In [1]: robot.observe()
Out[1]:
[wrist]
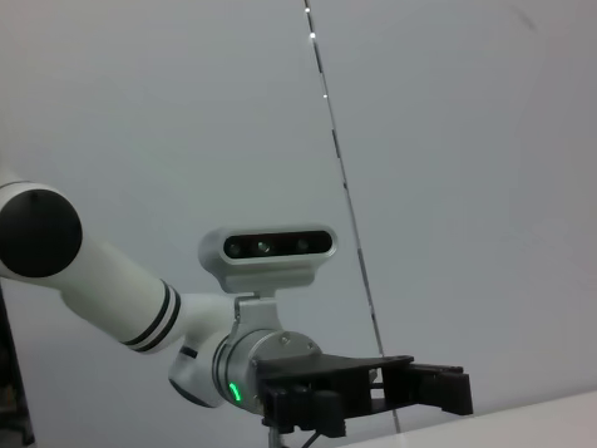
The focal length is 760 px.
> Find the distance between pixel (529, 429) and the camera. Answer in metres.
Roughly 0.788 m.
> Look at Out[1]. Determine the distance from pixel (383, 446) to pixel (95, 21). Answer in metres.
Just about 0.523 m.
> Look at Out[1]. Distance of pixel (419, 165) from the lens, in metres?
0.811 m, roughly.
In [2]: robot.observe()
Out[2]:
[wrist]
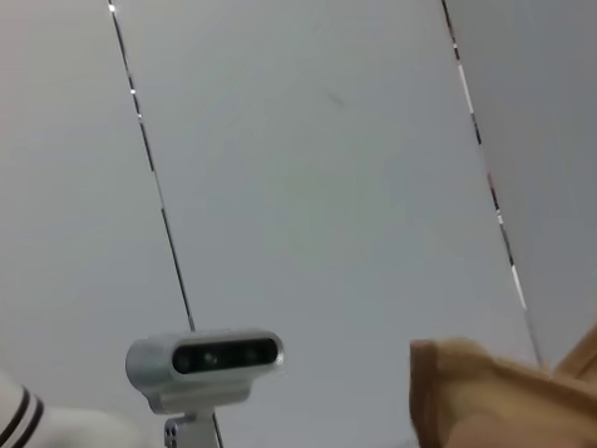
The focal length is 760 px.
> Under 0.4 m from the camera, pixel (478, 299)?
No.
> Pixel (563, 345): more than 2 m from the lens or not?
No.
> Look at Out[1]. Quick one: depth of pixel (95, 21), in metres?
Approximately 0.755 m.
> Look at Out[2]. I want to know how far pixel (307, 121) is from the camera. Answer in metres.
Its depth is about 0.858 m.
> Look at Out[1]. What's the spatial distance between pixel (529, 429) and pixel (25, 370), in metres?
My estimate is 0.511 m.
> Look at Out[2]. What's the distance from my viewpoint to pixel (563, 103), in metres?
About 0.760 m.
